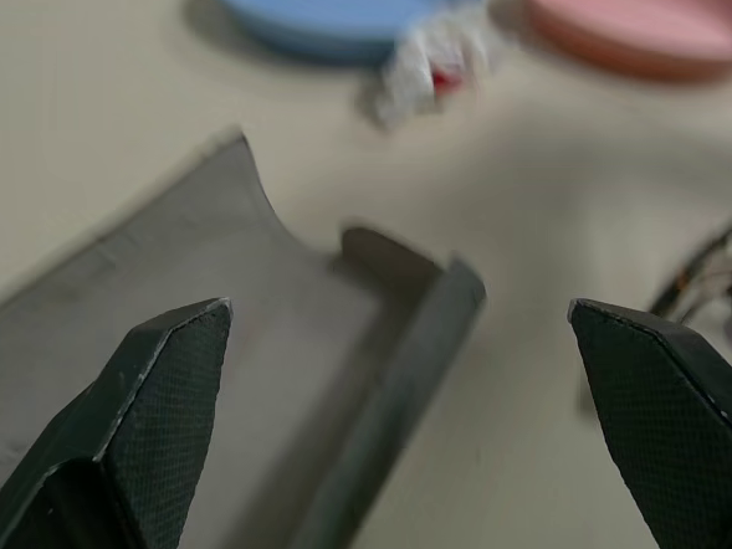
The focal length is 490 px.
Question: how much further back is the surface at <5, 338> compared to the surface at <353, 511>
Answer: 2.0 cm.

Question: Pick the nearer of the surface at <681, 430> and the surface at <456, 302>.
1: the surface at <681, 430>
2: the surface at <456, 302>
Answer: 1

Question: Tell me how far into the scene the surface at <162, 270> sits, measured from the camera.
1: 3.9 cm
2: 8.4 cm
3: 18.1 cm
Answer: 3

Question: Can you measure the surface at <353, 511> to the surface at <5, 338>?
1: 25.7 cm
2: 12.2 cm
3: 54.2 cm
4: 5.8 cm
Answer: 2

Question: Work out which of the surface at <351, 149> and the surface at <404, 245> is closer to the camera.
1: the surface at <351, 149>
2: the surface at <404, 245>
Answer: 2

Question: Let me check the distance from the surface at <351, 149> to the surface at <162, 270>.
1: 18.1 cm
2: 11.1 cm
Answer: 2

Question: need distance the surface at <404, 245> to the surface at <681, 430>
1: 12.9 cm
2: 7.4 cm
Answer: 1

